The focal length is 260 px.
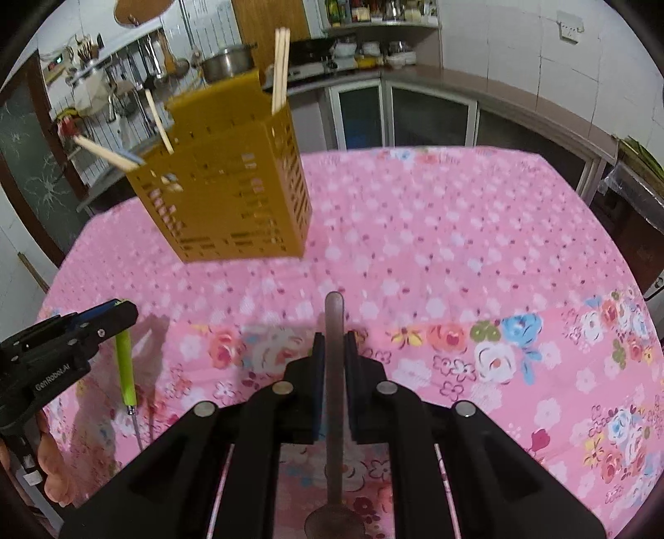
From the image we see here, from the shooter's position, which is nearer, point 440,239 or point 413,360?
point 413,360

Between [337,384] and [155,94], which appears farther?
[155,94]

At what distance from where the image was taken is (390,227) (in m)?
0.248

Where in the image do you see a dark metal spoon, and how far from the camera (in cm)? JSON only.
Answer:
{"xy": [333, 372], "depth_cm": 11.3}

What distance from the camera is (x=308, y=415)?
7.2cm

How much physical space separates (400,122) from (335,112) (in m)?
0.349

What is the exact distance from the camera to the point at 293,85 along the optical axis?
878mm

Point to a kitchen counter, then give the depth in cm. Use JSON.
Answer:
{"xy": [476, 88], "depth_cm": 68.1}

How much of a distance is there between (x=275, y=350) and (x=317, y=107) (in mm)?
1191

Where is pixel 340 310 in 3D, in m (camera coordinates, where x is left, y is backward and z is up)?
(-0.004, -0.127, -0.019)

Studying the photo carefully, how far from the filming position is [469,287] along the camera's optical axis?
194mm

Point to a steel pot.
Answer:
(229, 62)

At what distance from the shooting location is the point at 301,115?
1.017m

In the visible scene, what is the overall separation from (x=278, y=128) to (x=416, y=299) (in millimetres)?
173

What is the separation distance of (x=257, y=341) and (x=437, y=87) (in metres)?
1.116

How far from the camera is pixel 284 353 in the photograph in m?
0.182

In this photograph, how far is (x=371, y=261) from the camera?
0.733ft

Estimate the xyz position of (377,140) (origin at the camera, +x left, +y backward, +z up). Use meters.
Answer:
(-0.247, -1.270, 0.733)

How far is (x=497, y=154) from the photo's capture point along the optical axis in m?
0.330

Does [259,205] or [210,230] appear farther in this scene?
[210,230]
